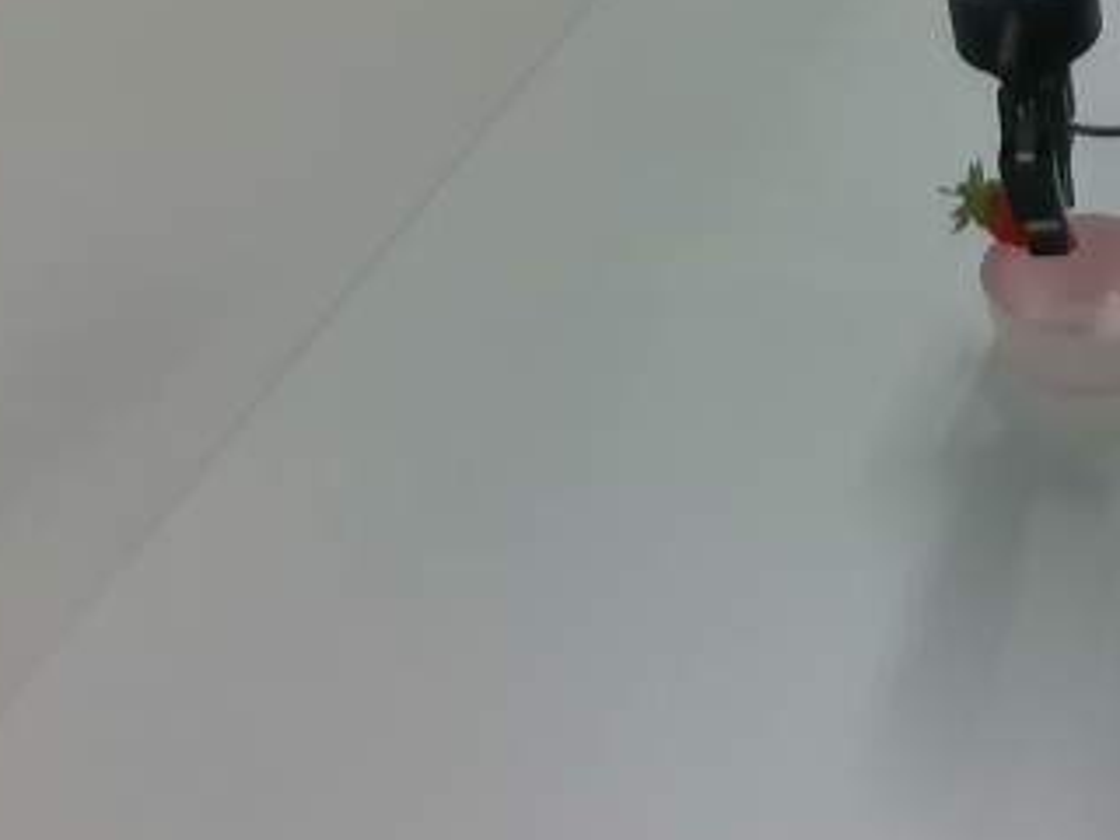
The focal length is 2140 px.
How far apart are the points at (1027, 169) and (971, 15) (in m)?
0.081
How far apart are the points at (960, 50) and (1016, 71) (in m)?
0.033
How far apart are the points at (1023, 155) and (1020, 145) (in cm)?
0.7
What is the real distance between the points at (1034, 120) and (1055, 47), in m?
0.040
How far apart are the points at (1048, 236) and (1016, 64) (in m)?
0.115
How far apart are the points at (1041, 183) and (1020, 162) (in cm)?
1.8
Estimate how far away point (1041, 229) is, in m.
1.122
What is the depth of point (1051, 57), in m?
1.046
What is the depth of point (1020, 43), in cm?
104.0
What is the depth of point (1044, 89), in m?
1.060
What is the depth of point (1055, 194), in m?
1.071
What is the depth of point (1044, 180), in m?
1.060
